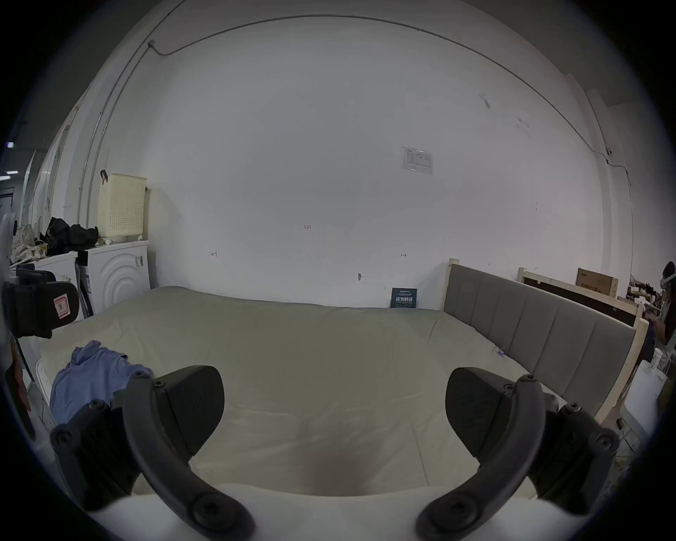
Operator: In three-dimensional space, how far apart are the spot at x=274, y=391 and the spot at x=262, y=418?
A. 9.9 cm B. 3.7 cm C. 16.3 cm D. 6.0 cm
Robot: A. 9.9 cm
Operator: Which lies at a shorter distance from the camera: the spot at x=274, y=391 or the spot at x=302, y=217?
A. the spot at x=302, y=217 B. the spot at x=274, y=391
Robot: B. the spot at x=274, y=391
Operator: Does the spot at x=175, y=278 appear deeper in the image than the spot at x=262, y=418?
A. Yes B. No
Robot: A. Yes
